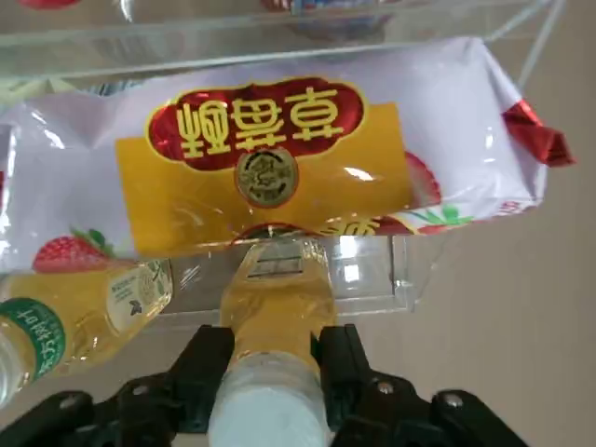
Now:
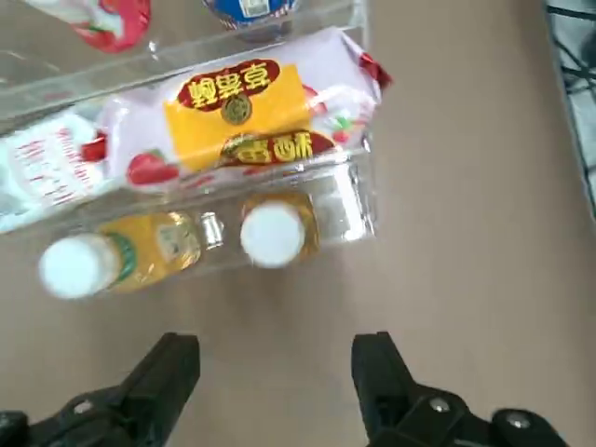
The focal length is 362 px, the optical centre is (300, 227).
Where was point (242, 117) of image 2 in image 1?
[275, 195]
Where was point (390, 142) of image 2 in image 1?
hidden
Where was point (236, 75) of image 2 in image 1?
[273, 106]
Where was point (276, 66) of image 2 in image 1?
[356, 102]
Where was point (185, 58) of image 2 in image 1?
[177, 47]
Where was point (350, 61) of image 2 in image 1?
[497, 114]
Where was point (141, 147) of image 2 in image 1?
[65, 221]
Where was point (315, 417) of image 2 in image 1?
out of view
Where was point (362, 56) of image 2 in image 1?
[520, 108]
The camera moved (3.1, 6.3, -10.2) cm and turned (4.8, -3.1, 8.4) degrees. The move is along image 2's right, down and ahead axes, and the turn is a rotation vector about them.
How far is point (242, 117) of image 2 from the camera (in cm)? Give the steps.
In image 1: (275, 195)
Lens distortion: small
Without the rotation = (275, 195) rotated by (-4.8, 3.1, -8.4) degrees = (292, 228)
Disparity in y = 228 - 117 = 111 px
Pixels from centre = 228 - 227 = 1 px
Depth = (focal length * move down - pixels from centre * move ahead) / disparity = (362 * 6.3 - 1 * (-10.2)) / 111 = (2280.6 - (-10.2)) / 111 = 2290.8 / 111 = 20.6 cm
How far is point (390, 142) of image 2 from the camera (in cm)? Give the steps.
In image 1: hidden, so can't triangulate
Depth ≈ 37.5 cm
